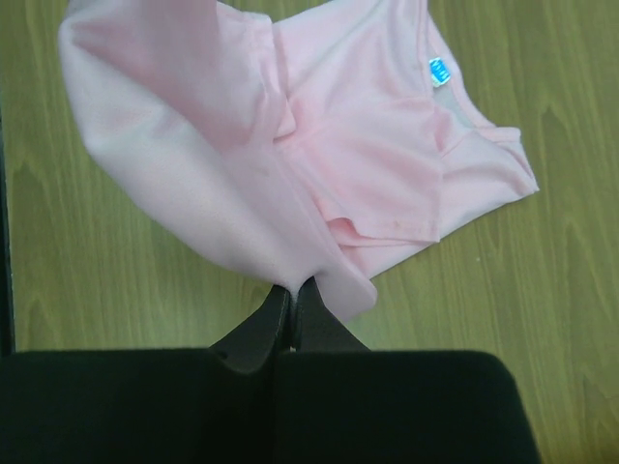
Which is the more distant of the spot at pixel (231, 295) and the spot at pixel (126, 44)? the spot at pixel (231, 295)
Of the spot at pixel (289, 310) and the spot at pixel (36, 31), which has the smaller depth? the spot at pixel (289, 310)
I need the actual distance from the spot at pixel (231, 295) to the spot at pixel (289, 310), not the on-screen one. 7.9 inches
